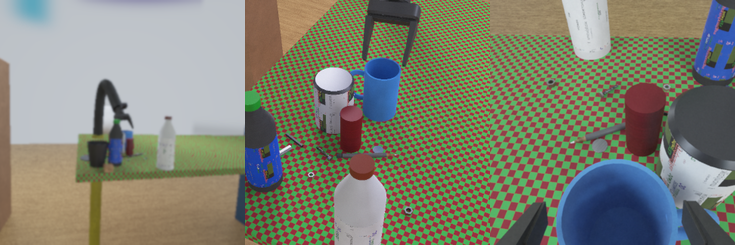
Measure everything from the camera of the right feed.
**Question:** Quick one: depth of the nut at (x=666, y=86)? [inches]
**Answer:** About 12.7 inches

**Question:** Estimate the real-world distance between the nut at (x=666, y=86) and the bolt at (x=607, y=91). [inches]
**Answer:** About 3.5 inches

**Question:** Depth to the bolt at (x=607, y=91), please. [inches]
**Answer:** About 12.6 inches

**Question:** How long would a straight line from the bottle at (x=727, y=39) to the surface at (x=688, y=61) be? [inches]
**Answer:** About 4.0 inches

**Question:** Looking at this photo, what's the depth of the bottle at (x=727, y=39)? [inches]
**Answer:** About 10.1 inches

